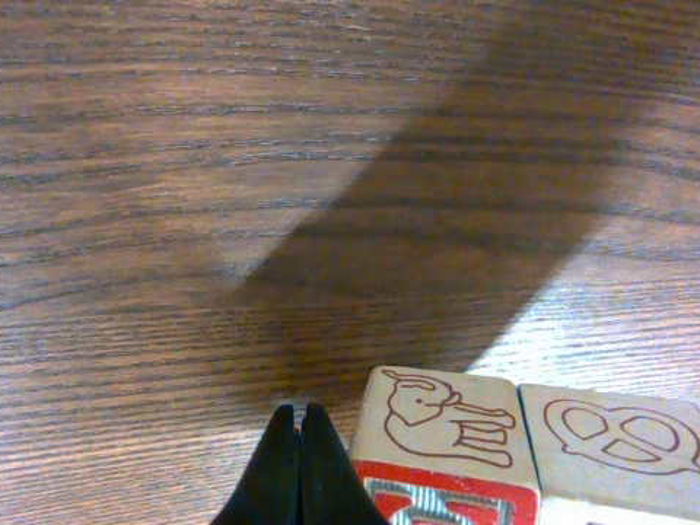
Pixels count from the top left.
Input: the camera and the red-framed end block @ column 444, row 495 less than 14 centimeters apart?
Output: yes
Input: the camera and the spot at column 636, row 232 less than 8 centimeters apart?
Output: no
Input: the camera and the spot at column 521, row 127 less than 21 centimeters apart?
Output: yes
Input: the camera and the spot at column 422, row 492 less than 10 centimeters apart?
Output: yes
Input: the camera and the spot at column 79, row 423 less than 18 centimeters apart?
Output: yes
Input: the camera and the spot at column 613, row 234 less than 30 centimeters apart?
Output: yes
